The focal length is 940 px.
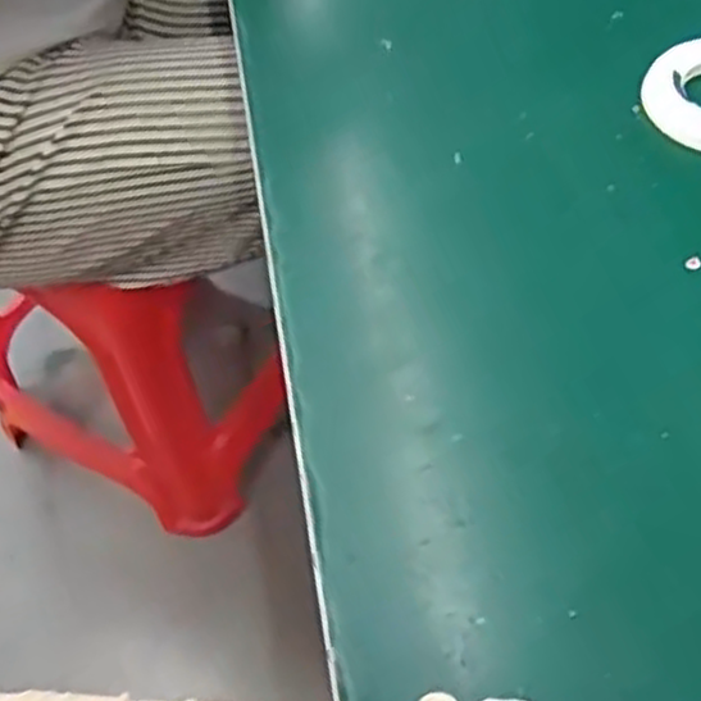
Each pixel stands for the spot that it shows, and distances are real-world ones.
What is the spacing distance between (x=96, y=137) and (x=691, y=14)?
41.4 centimetres

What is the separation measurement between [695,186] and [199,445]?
743mm

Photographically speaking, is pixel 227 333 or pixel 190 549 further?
pixel 227 333

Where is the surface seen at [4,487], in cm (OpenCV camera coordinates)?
(-43.7, 17.2, 122.3)

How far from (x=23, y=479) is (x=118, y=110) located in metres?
0.69

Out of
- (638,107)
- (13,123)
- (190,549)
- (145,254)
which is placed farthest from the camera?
(190,549)

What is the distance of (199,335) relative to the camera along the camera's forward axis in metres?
1.33

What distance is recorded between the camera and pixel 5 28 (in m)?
0.67

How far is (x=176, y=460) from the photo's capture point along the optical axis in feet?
3.50

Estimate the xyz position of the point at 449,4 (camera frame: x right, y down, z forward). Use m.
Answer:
(0.054, -0.190, 0.505)

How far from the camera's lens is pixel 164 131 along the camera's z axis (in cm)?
68.8

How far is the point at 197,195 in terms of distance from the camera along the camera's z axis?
2.319 feet

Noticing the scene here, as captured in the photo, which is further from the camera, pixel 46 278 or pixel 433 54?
pixel 46 278

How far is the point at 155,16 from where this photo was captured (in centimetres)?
86.3

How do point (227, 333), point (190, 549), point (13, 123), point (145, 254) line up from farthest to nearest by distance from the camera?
point (227, 333) → point (190, 549) → point (145, 254) → point (13, 123)

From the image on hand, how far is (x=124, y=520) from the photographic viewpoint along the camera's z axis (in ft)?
3.99

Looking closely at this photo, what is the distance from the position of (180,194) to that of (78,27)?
0.482 feet

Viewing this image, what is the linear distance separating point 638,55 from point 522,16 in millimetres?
67

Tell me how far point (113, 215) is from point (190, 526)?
21.29 inches

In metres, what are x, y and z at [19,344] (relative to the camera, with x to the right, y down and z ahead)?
(-0.462, -0.010, 1.342)

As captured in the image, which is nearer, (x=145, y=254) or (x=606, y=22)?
(x=606, y=22)

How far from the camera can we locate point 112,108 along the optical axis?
27.00 inches

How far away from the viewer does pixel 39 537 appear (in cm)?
120.8
